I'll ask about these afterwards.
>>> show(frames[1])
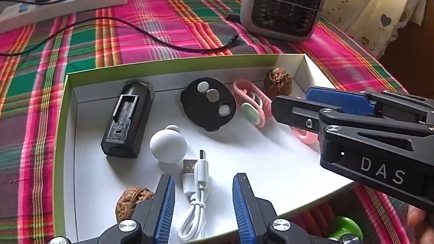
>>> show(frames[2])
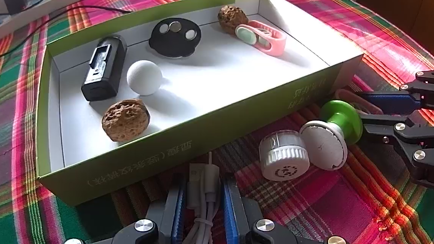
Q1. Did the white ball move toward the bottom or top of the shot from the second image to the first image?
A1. bottom

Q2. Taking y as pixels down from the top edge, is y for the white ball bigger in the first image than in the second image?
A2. yes

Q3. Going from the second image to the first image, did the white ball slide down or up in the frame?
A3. down

